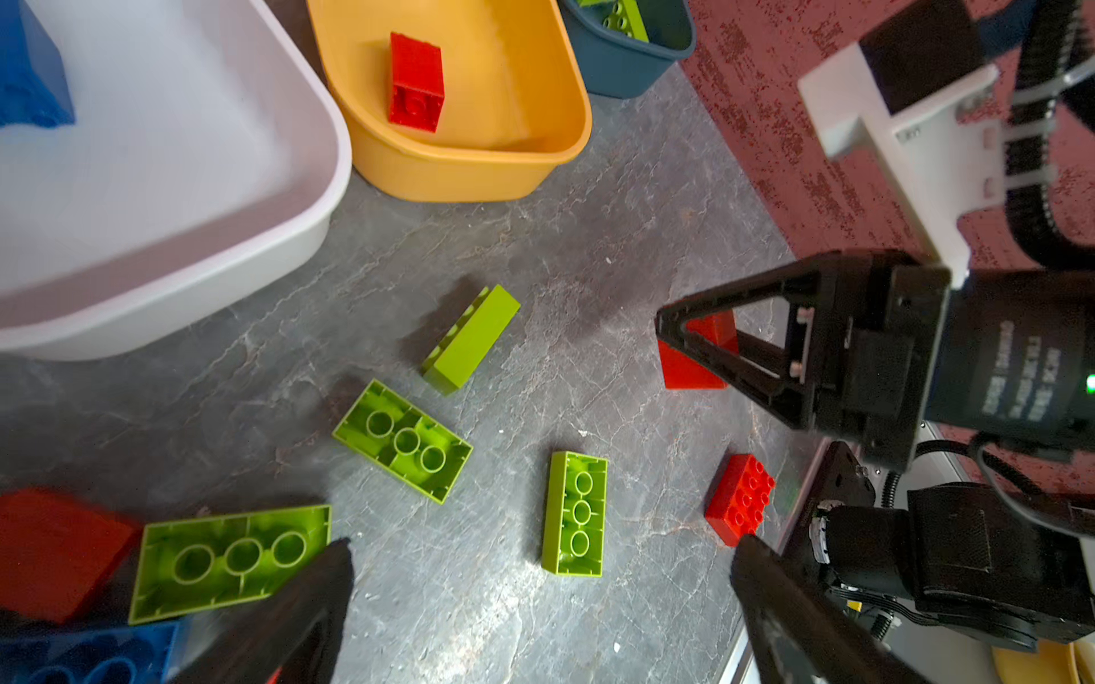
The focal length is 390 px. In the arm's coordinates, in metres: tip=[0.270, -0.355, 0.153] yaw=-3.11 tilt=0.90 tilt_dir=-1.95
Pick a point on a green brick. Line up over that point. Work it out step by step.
Green brick: at (218, 561)
Going straight down, the gripper lands at: (424, 520)
Gap right in the image ≈ -0.085 m
Gap up in the image ≈ -0.010 m
Image right, in the arm's axes = (cos(yaw), sin(yaw)) = (cos(-3.11), sin(-3.11)) = (-1.000, -0.032)
Image up, in the arm's axes = (-sin(yaw), cos(yaw)) = (0.032, -1.000)
Move = gap right × image right + gap up × image up = -0.085 × (-1.000, -0.032) + (-0.010) × (0.032, -1.000) = (0.085, 0.013) m
Target = tip + move = (0.270, -0.355) + (0.085, 0.013) = (0.355, -0.342) m
Length of the move = √(0.085² + 0.013²) = 0.086 m
Lined up before the move (within 0.02 m)? 0.086 ≥ 0.02, so no
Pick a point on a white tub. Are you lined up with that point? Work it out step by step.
White tub: at (165, 205)
Going straight down, the gripper lands at: (424, 520)
Gap right in the image ≈ -0.142 m
Gap up in the image ≈ 0.142 m
Image right, in the arm's axes = (cos(yaw), sin(yaw)) = (cos(-3.11), sin(-3.11)) = (-1.000, -0.032)
Image up, in the arm's axes = (-sin(yaw), cos(yaw)) = (0.032, -1.000)
Move = gap right × image right + gap up × image up = -0.142 × (-1.000, -0.032) + 0.142 × (0.032, -1.000) = (0.147, -0.137) m
Target = tip + move = (0.270, -0.355) + (0.147, -0.137) = (0.417, -0.492) m
Length of the move = √(0.147² + (-0.137)²) = 0.201 m
Lined up (within 0.02 m)? 0.201 ≥ 0.02, so no
